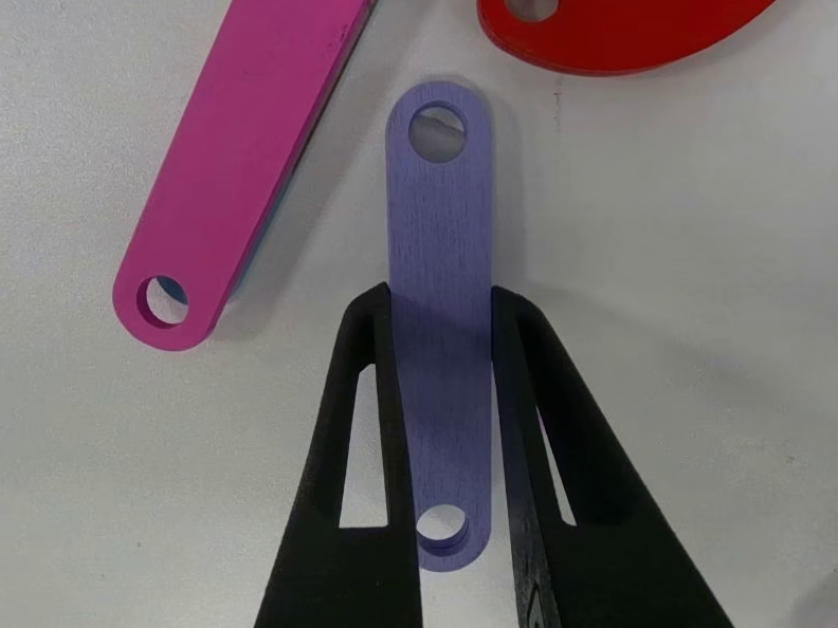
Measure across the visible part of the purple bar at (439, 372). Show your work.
True size ≈ 8.8 cm
Opposite edges: (439, 80), (439, 571)
Size in the image = 571 - 80 = 491 px
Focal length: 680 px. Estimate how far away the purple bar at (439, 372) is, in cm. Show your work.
Depth = focal length · true size / size in the image = 680 · 8.8 / 491 = 12.2 cm
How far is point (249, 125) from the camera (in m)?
0.12
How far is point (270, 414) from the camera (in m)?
0.14
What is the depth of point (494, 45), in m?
0.12
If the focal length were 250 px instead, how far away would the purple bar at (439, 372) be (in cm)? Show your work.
Depth = focal length · true size / size in the image = 250 · 8.8 / 491 = 4.5 cm
